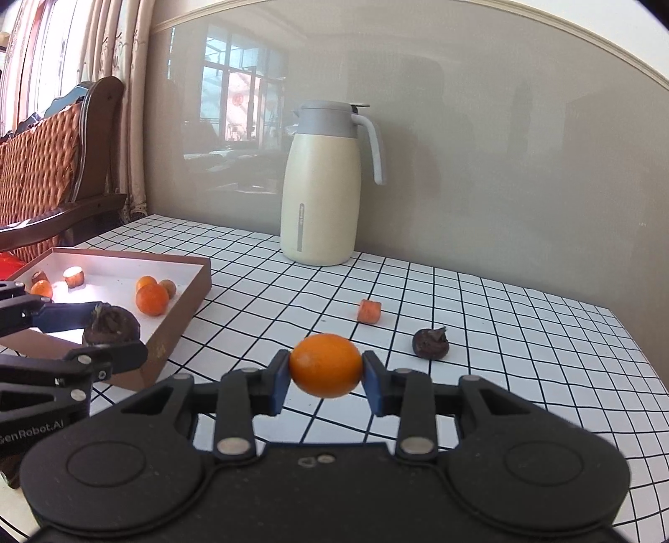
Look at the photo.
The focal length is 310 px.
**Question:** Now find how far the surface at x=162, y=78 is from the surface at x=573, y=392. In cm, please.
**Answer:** Just about 105.7 cm.

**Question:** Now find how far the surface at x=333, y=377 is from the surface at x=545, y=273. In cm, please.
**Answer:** Just about 59.1 cm.

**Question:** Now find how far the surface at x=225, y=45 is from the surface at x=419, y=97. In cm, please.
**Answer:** Just about 45.8 cm.

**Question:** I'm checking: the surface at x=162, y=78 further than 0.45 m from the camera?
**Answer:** Yes

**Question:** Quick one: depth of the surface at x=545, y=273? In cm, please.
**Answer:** The depth is 51.9 cm.

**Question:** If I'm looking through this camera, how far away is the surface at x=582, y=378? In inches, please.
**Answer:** I'd say 11.5 in.

